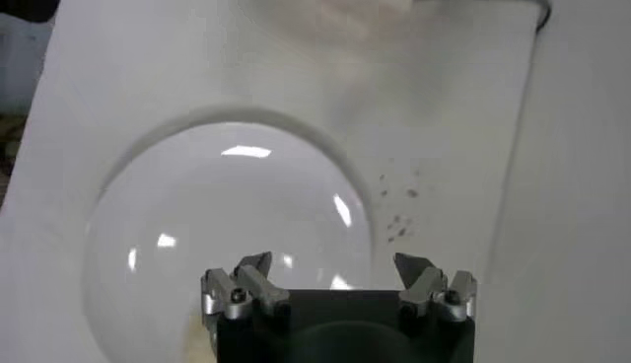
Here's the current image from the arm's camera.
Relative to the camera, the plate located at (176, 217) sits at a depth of 14.4 inches.
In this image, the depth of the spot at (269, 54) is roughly 15.6 inches.
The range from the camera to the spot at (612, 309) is 13.0 inches.
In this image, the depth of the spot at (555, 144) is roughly 17.0 inches.
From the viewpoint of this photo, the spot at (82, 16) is 13.6 inches away.
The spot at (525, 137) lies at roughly 18.9 inches from the camera.
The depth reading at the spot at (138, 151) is 14.2 inches.
